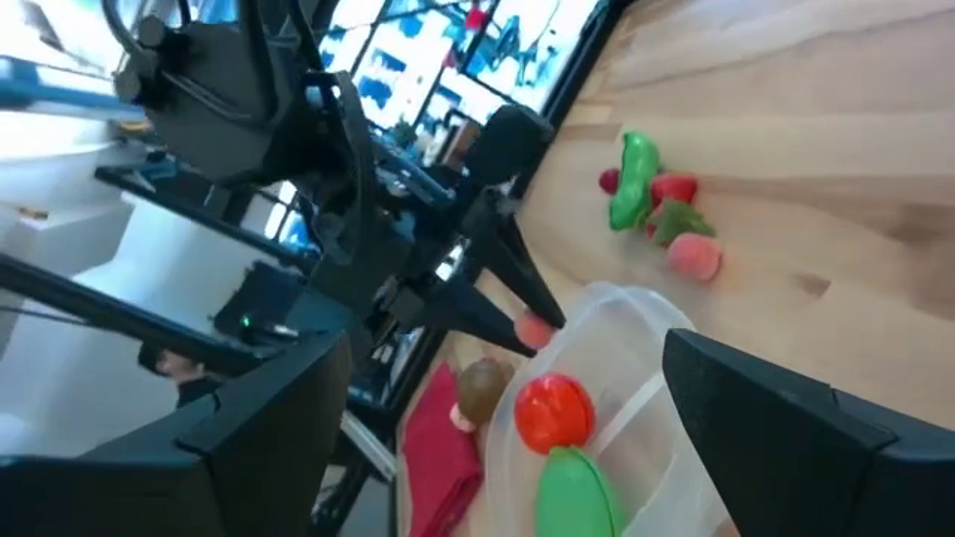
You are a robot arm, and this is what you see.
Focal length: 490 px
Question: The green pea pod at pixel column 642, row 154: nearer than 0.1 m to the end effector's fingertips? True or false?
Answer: False

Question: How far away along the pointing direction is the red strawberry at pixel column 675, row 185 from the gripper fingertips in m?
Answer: Roughly 0.253 m

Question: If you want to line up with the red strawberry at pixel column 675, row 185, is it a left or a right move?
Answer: Right

